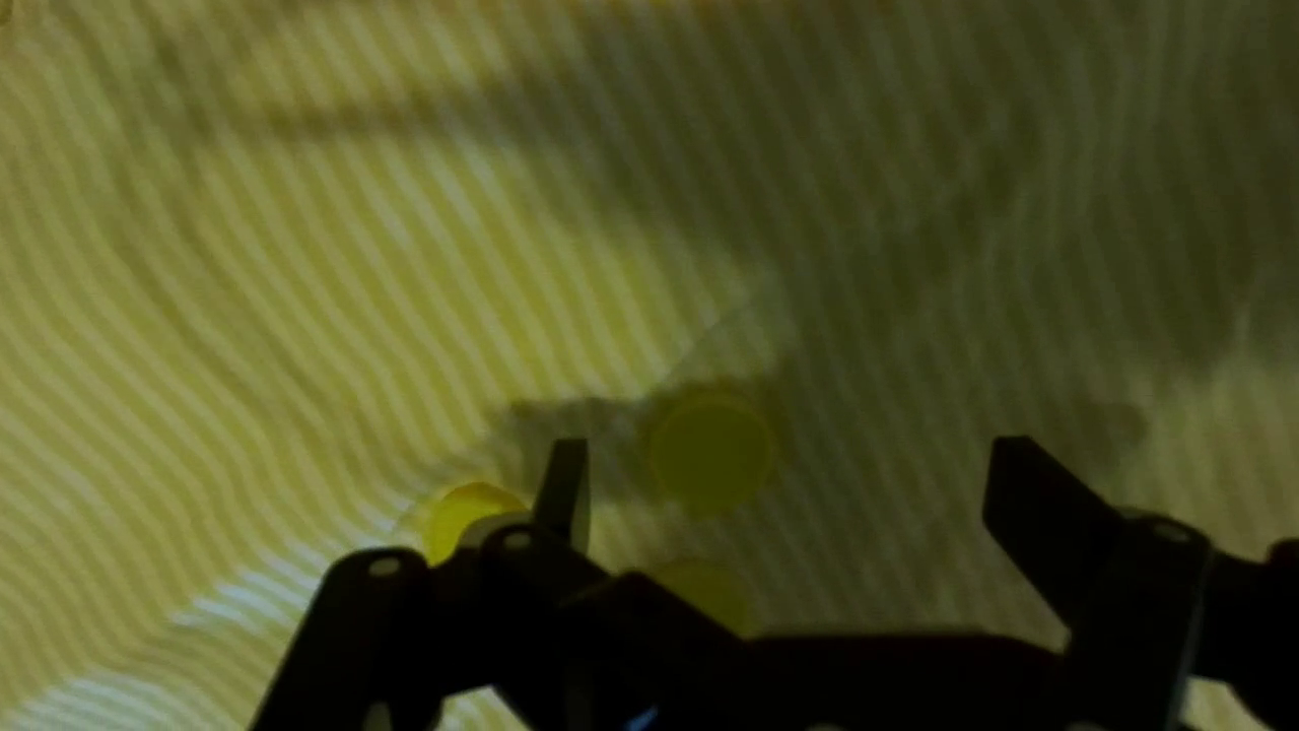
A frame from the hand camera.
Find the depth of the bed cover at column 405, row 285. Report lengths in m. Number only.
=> 0.178
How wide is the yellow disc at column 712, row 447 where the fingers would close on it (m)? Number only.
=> 0.031
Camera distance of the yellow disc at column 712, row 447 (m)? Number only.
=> 0.187
